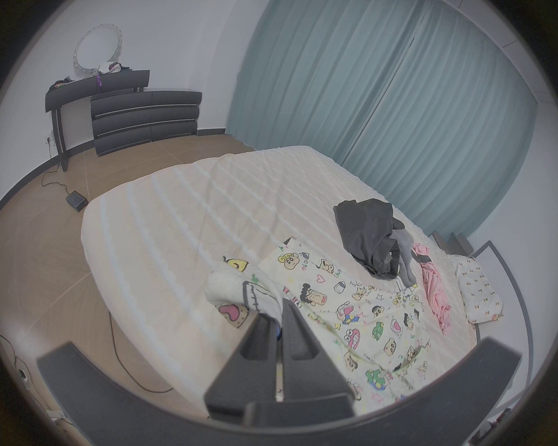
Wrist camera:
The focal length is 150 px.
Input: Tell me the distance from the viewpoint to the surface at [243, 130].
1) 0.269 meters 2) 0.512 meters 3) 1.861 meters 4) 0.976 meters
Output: 3
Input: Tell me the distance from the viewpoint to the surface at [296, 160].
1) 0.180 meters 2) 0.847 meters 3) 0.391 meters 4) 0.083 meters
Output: 2
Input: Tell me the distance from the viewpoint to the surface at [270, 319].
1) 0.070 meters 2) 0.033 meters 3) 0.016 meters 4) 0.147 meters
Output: 1
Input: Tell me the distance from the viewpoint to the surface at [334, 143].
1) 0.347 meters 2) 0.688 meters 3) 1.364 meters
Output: 3
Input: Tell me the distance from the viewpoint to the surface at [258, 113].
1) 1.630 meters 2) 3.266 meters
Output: 1
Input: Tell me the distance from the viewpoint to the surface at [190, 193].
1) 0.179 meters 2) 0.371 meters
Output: 2
